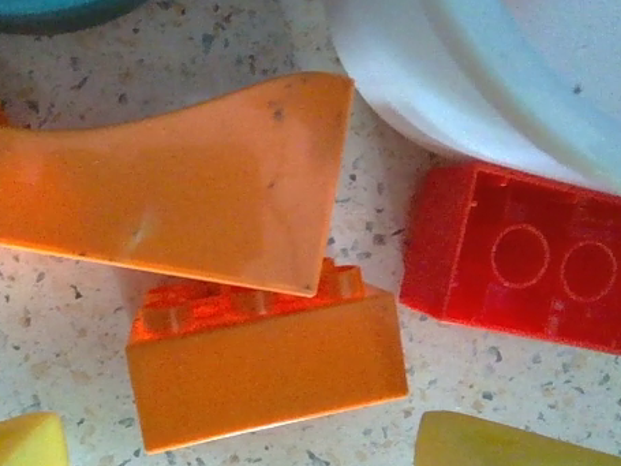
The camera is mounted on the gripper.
the red brick near column 538, row 256 side-to-side offset relative to the gripper ... right 0.061 m
finger-to-orange brick near column 265, row 365 gap ... 0.014 m
forward gripper travel left to the red brick near column 538, row 256 ... 0.027 m
